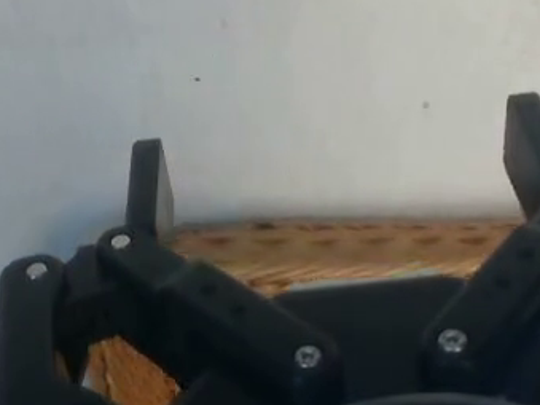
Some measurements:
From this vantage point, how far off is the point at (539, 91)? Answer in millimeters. 454 millimeters
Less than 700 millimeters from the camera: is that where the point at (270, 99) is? Yes
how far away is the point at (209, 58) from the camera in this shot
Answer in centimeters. 43.3 centimeters
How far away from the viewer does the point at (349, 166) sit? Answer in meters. 0.472 meters
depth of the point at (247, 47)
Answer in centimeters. 43.2 centimeters
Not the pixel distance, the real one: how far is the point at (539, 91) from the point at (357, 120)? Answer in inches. 3.2 inches
